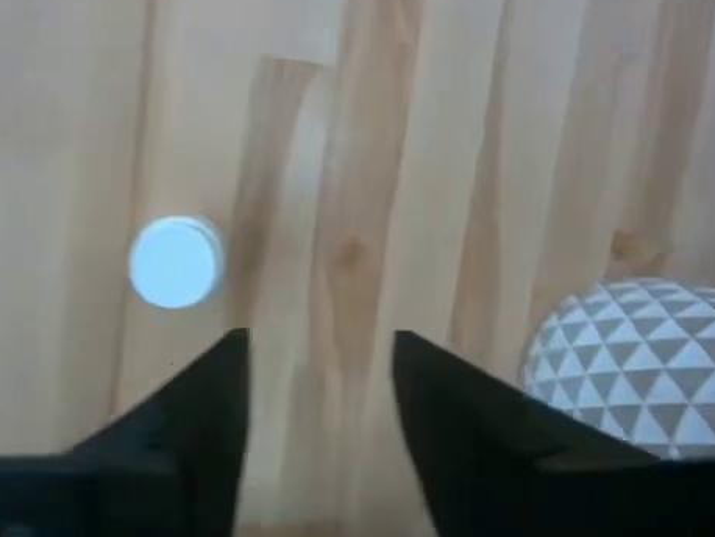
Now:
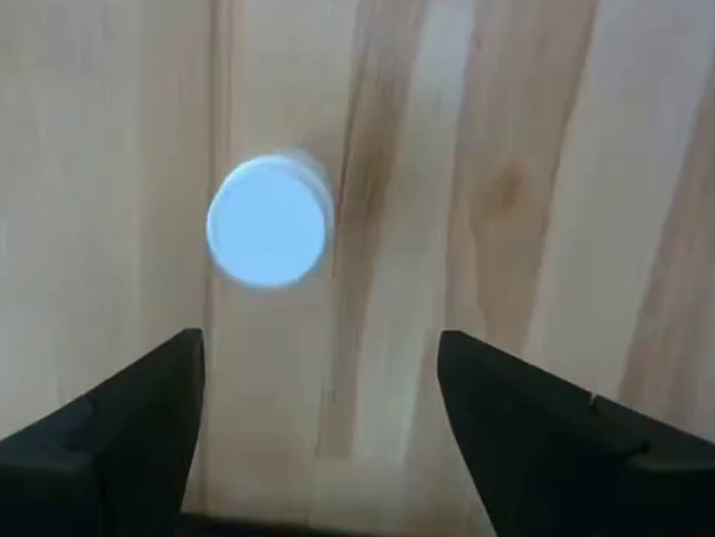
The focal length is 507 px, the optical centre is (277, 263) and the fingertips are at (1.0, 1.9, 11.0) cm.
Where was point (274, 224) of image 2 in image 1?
[181, 262]
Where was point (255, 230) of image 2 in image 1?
[167, 266]
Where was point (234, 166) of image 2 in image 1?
[152, 220]
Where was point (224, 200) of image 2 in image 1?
[146, 244]
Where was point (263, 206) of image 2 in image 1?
[174, 249]
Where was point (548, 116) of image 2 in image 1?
[377, 205]
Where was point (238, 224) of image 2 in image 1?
[155, 261]
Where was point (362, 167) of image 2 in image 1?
[246, 231]
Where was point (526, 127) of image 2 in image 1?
[363, 212]
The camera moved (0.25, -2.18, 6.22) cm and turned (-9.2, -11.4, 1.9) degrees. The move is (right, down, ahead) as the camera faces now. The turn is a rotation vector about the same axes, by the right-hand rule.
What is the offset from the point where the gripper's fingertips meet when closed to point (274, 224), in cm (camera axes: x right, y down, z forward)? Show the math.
Same point in image 1: (181, 262)
Lens distortion: small
Corrected for the turn = (181, 262) rotated by (9.2, 11.4, -1.9) degrees = (281, 182)
Disparity in y = 182 - 224 = -42 px
Pixels from centre = 182 - 263 = -81 px
Depth = (focal length * move down - pixels from centre * move ahead) / disparity = (507 * (-2.18) - (-81) * 6.22) / (-42) = (-1105.26 - (-503.82)) / (-42) = -601.44 / (-42) = 14.3 cm
Right of the camera = (x - centre x) * depth / focal length = (274 - 277) * 14.3 / 507 = -0.1 cm
Down from the camera = (y - centre y) * depth / focal length = (224 - 263) * 14.3 / 507 = -1.1 cm
From the fingertips = (right, down, depth) - fingertips = (-0.1, -1.1, 14.3) - (1.0, 1.9, 11.0) = (-1.1, -3.0, 3.3) cm
Between the fingers? no
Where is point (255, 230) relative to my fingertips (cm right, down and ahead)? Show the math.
Same point in image 1: (167, 266)
Lens distortion: small
Corrected for the turn = (167, 266) rotated by (9.2, 11.4, -1.9) degrees = (268, 187)
Disparity in y = 187 - 230 = -43 px
Pixels from centre = 187 - 263 = -76 px
Depth = (focal length * move down - pixels from centre * move ahead) / disparity = (507 * (-2.18) - (-76) * 6.22) / (-43) = (-1105.26 - (-472.72)) / (-43) = -632.54 / (-43) = 14.7 cm
Right of the camera = (x - centre x) * depth / focal length = (255 - 277) * 14.7 / 507 = -0.6 cm
Down from the camera = (y - centre y) * depth / focal length = (230 - 263) * 14.7 / 507 = -1.0 cm
From the fingertips = (right, down, depth) - fingertips = (-0.6, -1.0, 14.7) - (1.0, 1.9, 11.0) = (-1.6, -2.9, 3.7) cm
Between the fingers? no
